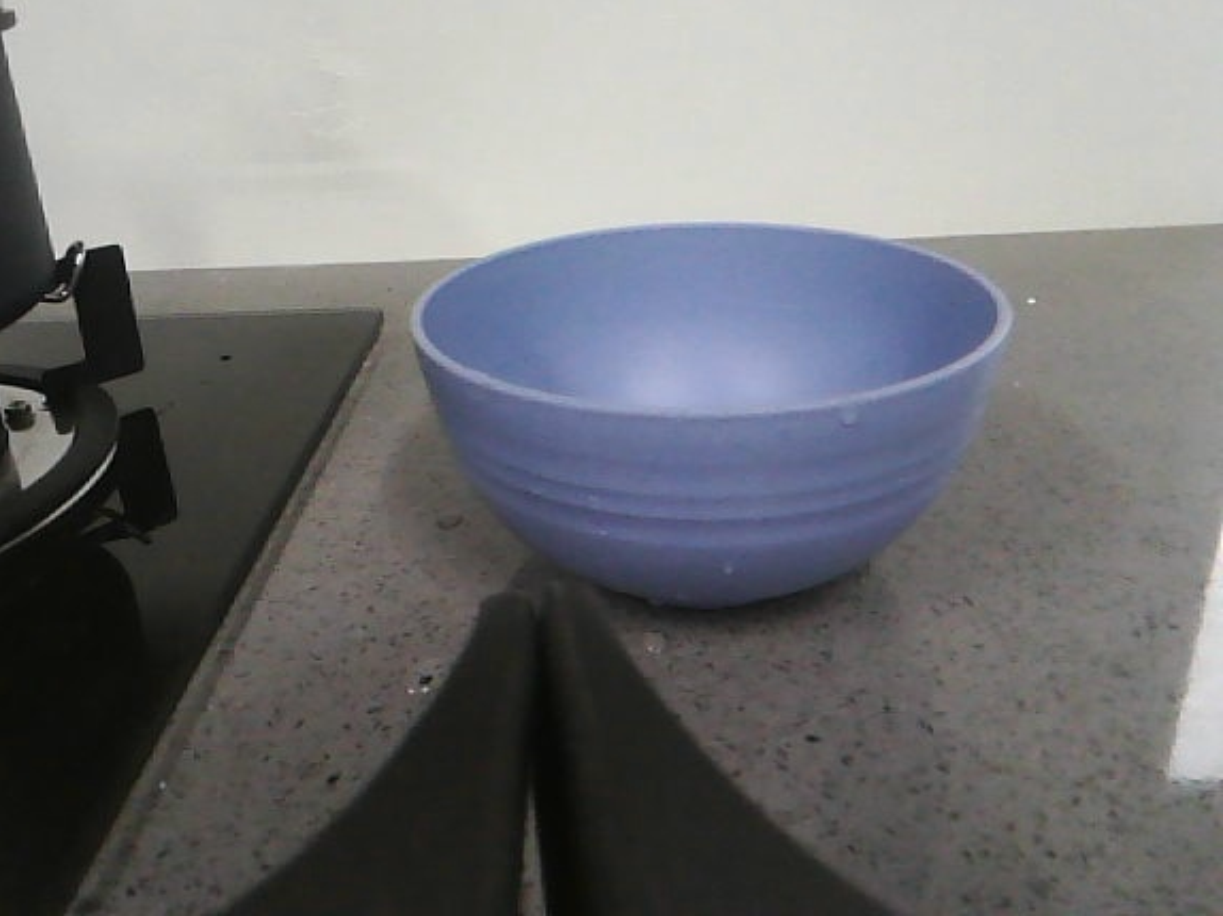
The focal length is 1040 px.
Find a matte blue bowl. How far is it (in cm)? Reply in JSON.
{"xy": [708, 414], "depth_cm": 20.3}
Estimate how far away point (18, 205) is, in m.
0.305
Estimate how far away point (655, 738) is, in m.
0.082
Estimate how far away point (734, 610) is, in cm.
26.8
